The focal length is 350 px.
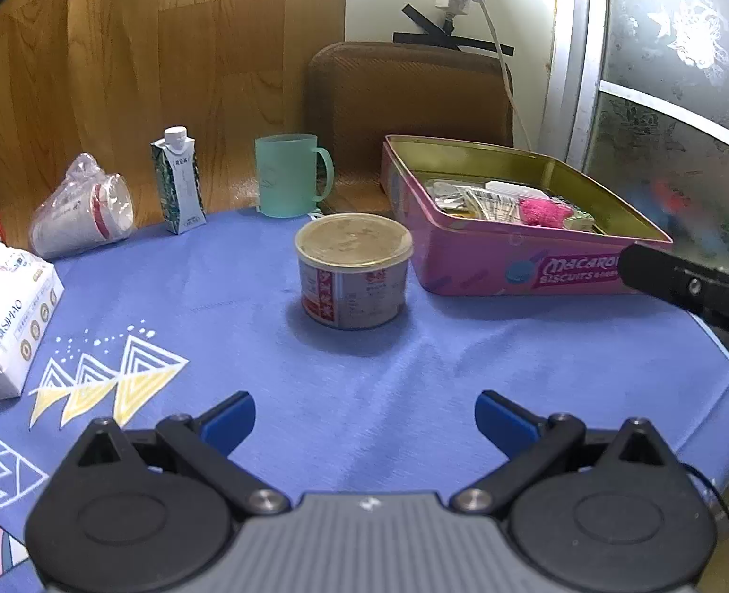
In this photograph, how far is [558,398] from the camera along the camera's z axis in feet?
0.652

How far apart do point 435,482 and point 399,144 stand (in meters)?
0.457

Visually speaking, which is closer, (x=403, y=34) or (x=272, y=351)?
(x=272, y=351)

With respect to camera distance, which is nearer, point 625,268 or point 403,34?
point 625,268

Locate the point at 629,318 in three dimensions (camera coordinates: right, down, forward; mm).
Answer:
(255, 18, 269)

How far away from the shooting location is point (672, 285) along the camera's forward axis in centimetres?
9.1

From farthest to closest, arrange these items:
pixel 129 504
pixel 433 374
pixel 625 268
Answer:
pixel 433 374, pixel 625 268, pixel 129 504

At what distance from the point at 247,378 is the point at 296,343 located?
0.042 meters

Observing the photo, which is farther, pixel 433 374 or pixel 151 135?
pixel 151 135

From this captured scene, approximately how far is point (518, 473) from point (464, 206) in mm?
361

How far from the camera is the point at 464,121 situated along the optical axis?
0.503 meters

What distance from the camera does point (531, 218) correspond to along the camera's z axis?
0.340m

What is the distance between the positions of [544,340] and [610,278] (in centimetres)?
12.2

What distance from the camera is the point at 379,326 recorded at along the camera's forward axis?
25.0 centimetres

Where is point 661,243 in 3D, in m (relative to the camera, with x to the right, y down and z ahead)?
(0.304, -0.059, 0.264)

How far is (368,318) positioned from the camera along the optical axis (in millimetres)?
243

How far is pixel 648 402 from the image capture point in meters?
0.191

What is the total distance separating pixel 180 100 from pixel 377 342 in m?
0.428

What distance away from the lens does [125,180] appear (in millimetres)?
413

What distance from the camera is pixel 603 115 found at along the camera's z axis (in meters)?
0.478

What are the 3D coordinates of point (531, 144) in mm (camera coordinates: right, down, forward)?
(330, -306, 601)

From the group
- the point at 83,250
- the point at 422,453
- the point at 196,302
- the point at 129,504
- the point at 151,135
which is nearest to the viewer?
the point at 129,504

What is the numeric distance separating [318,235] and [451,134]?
378 millimetres
